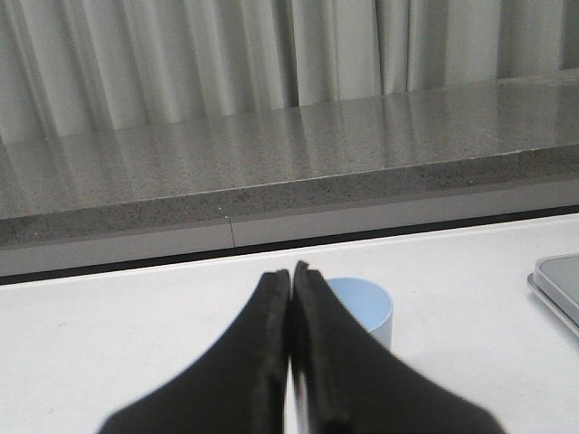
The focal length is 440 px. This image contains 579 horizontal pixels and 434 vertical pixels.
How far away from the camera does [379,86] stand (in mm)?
1140

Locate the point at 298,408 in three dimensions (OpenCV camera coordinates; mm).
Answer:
(2, 48, 101)

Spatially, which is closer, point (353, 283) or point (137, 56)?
point (353, 283)

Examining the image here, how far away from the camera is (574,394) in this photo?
1.057 feet

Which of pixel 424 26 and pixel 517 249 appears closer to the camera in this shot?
pixel 517 249

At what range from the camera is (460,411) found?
0.061m

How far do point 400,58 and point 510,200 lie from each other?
0.630 metres

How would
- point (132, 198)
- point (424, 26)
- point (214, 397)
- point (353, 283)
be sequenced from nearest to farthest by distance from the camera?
point (214, 397), point (353, 283), point (132, 198), point (424, 26)

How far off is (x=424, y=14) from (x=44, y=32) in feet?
2.999

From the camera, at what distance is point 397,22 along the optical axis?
3.525 ft

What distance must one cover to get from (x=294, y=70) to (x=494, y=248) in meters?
0.757

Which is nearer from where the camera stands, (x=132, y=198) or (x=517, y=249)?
(x=517, y=249)

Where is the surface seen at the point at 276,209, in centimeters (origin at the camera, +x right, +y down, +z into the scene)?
(-1.8, 1.6, 57.8)

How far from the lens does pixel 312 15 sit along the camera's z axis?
1.089 m

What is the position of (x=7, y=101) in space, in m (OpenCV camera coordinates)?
(-0.707, -0.238, 1.119)

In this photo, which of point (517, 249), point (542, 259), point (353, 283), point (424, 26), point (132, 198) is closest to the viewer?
point (353, 283)

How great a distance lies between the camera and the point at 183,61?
112.6cm

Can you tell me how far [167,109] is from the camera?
1.142 metres

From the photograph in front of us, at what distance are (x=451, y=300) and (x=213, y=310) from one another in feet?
0.815

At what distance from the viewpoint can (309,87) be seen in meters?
1.146

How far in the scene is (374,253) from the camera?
55.3 cm

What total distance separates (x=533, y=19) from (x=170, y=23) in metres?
0.899

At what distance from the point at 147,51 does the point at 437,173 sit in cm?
82.7
